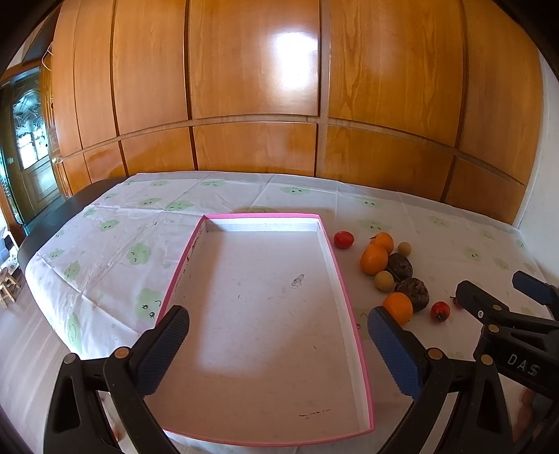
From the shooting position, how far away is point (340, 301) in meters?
0.221

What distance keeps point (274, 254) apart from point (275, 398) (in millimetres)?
189

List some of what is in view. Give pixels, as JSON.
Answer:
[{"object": "shallow pink-rimmed white tray", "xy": [342, 279]}, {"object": "door", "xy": [31, 168]}]

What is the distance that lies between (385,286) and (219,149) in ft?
1.806

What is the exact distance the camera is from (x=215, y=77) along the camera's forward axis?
43.1cm

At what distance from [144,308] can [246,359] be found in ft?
0.466

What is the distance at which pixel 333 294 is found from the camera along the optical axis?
24.2 centimetres

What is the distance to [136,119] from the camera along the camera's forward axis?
0.540 meters

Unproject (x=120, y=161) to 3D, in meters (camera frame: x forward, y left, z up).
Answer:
(0.662, 0.645, 0.335)

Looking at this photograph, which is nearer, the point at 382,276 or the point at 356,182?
the point at 382,276

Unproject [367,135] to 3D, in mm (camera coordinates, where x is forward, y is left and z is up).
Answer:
(451, -224, 268)

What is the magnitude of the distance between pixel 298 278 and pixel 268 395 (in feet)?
0.479

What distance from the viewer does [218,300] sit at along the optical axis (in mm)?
232

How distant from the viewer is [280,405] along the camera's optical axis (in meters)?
0.144

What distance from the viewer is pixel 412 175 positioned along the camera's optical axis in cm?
47.3

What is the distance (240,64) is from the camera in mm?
399

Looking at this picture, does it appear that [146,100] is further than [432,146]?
Yes

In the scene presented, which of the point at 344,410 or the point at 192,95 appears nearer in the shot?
the point at 344,410
